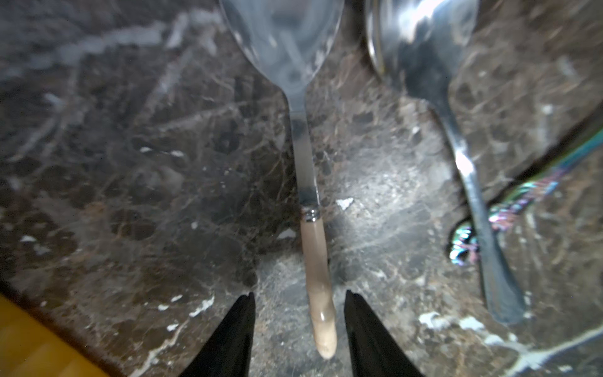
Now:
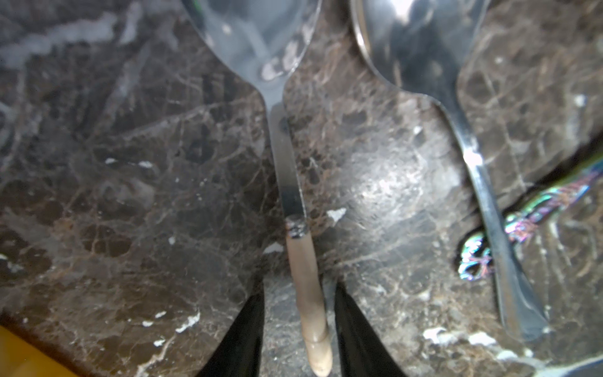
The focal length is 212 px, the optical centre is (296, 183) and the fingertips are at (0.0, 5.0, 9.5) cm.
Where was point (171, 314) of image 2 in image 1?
[186, 298]
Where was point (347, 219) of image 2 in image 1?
[353, 208]
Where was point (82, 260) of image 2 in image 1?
[107, 243]
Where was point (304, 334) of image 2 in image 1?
[312, 314]
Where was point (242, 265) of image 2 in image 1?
[257, 250]
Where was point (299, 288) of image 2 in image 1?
[310, 269]
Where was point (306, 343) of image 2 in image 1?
[314, 323]
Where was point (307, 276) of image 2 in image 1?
[317, 259]
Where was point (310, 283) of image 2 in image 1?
[319, 265]
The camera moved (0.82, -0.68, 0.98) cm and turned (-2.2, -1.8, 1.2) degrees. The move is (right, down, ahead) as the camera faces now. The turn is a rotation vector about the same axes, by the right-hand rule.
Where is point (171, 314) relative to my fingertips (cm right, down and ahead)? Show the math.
In image 1: (186, 298)
Lens distortion: small
Without the rotation = (186, 298) rotated by (2.2, 1.8, -1.2) degrees = (199, 288)
Disparity in x = 199 − 171 = 28 px
Pixels from centre = 199 − 296 = -97 px
Depth = (focal length × move right − pixels from centre × move ahead) ÷ disparity = (212 × 0.82 − (-97) × 0.98) ÷ 28 = (173.84 − (-95.06)) ÷ 28 = 268.9 ÷ 28 = 9.6 cm
Right of the camera ≈ -5.7 cm
Down from the camera ≈ 5.6 cm
From the fingertips = (right, down, depth) − fingertips = (-5.7, 5.6, 9.6) − (0.0, 5.0, 9.5) = (-5.7, 0.6, 0.1) cm
Between the fingers? no
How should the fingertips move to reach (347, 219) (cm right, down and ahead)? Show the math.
In image 1: (353, 208)
Lens distortion: small
Without the rotation = (353, 208) rotated by (2.2, 1.8, -1.2) degrees = (360, 199)
Disparity in y = 199 − 219 = -20 px
Pixels from centre = 199 − 183 = 16 px
Depth = (focal length × move down − pixels from centre × move ahead) ÷ disparity = (212 × (-0.68) − 16 × 0.98) ÷ (-20) = (-144.16 − 15.68) ÷ (-20) = -159.84 ÷ (-20) = 8.0 cm
Right of the camera = (x − centre x) × depth ÷ focal length = (347 − 296) × 8.0 ÷ 212 = 1.9 cm
Down from the camera = (y − centre y) × depth ÷ focal length = (219 − 183) × 8.0 ÷ 212 = 1.4 cm
From the fingertips = (right, down, depth) − fingertips = (1.9, 1.4, 8.0) − (0.0, 5.0, 9.5) = (1.9, -3.6, -1.5) cm
Between the fingers? no
